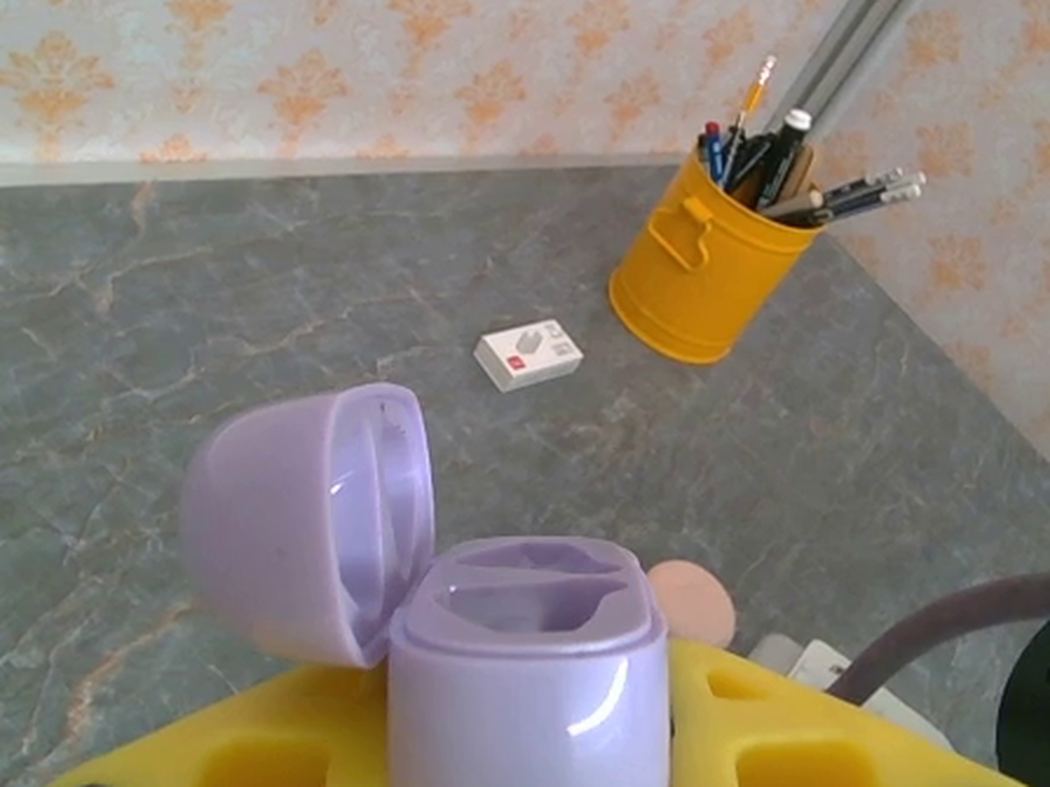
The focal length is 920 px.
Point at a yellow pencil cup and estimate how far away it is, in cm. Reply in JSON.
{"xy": [704, 265], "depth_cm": 53.0}
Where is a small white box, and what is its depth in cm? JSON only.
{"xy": [526, 354], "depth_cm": 50.8}
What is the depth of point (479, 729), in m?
0.062
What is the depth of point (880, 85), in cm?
80.3
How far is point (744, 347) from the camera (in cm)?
62.4
